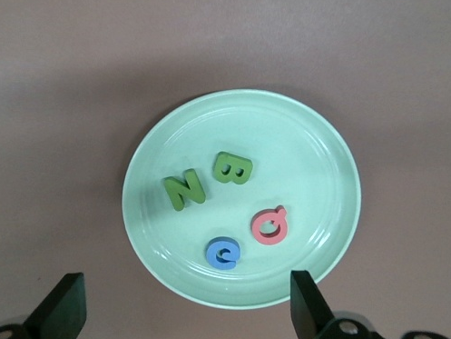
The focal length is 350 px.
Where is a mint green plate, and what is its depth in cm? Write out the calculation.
Pixel: (317, 156)
Opposite edges: (122, 199), (360, 199)
Apparent size = 360 - 122 = 238 px
Physical size ≈ 19.8 cm
Depth = focal length × physical size / apparent size = 350 × 19.8 / 238 = 29.1 cm
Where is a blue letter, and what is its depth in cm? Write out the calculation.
Pixel: (224, 252)
Opposite edges: (205, 254), (240, 254)
Apparent size = 240 - 205 = 35 px
Physical size ≈ 3.2 cm
Depth = focal length × physical size / apparent size = 350 × 3.2 / 35 = 32.0 cm
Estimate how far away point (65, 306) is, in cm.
12.9
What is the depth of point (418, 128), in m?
0.300
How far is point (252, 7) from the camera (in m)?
0.275
